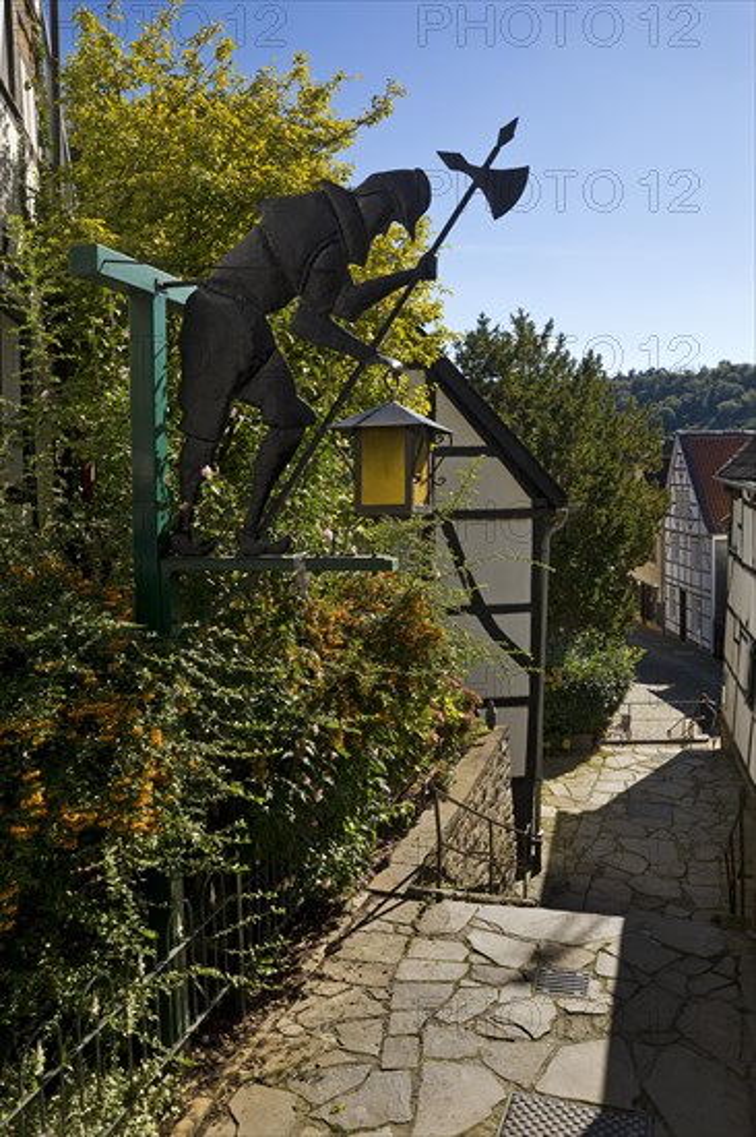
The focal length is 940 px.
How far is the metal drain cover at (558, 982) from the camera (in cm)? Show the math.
Edge pixels: (533, 980), (589, 984)
Actual span: about 31.0 cm
Span in the image = sqrt((589 - 533)^2 + (984 - 980)^2) = 56 px
Depth = focal length * actual span / span in the image = 940 * 31.0 / 56 = 520.4 cm
